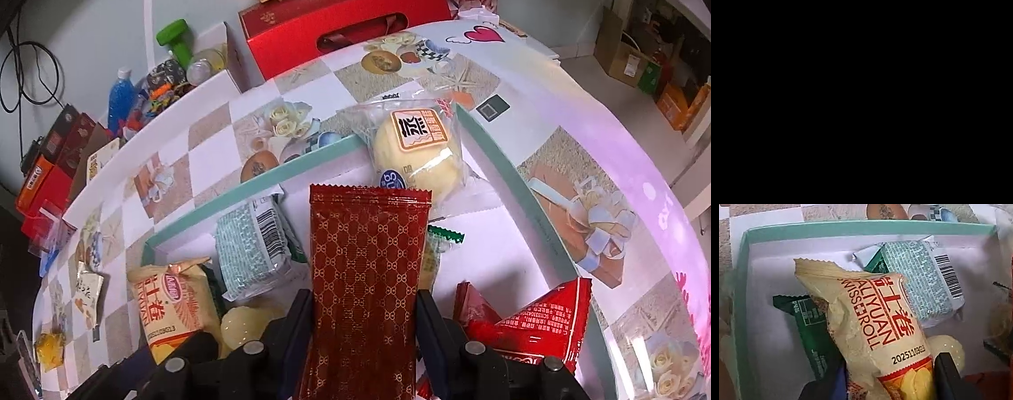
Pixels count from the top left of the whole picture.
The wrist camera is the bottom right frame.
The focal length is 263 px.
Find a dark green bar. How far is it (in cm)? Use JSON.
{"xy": [805, 324], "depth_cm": 13.6}
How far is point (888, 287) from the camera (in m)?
0.112
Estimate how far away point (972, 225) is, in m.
0.218
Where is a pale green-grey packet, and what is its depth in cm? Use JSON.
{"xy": [920, 277], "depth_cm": 17.3}
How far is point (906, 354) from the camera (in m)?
0.100
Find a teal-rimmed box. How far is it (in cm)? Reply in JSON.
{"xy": [741, 299], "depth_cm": 13.5}
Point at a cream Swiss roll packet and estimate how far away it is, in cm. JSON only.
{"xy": [877, 341], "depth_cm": 9.9}
